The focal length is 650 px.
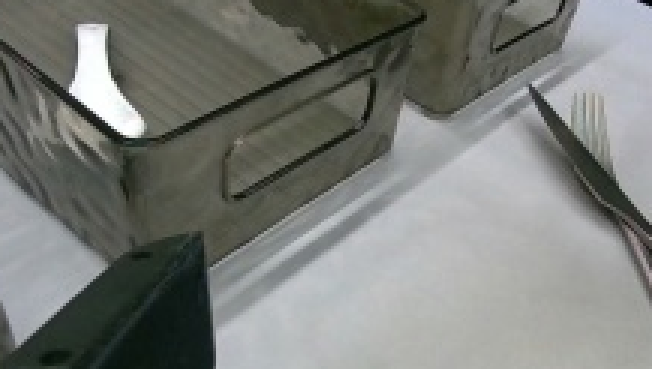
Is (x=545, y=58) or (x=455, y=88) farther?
(x=545, y=58)

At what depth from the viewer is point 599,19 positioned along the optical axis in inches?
19.30

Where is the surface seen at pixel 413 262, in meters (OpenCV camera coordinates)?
(0.039, 0.034, 0.283)

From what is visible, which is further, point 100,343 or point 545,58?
point 545,58

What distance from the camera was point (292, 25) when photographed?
35.5cm

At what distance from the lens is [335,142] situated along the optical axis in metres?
0.288

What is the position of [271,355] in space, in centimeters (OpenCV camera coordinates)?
(-1.9, 6.3, 24.1)

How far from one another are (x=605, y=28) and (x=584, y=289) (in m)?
0.277

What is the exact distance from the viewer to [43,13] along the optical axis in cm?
39.5

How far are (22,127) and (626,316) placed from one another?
0.837 ft

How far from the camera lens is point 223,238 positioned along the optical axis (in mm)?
262

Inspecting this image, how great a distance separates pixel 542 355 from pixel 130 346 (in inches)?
8.37

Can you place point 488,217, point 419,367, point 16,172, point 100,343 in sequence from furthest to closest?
point 488,217
point 16,172
point 419,367
point 100,343

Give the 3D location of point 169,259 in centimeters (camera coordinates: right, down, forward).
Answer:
(-2.1, 1.0, 9.0)

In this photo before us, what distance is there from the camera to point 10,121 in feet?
0.863

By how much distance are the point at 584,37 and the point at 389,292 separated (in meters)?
0.297

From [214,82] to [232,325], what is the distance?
15.7cm

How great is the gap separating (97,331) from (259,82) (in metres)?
0.302

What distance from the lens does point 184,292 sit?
90 millimetres

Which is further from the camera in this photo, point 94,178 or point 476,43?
point 476,43

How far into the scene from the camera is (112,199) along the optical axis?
0.751 feet

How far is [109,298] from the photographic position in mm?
80

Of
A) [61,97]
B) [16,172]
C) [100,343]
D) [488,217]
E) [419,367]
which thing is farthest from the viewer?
[488,217]
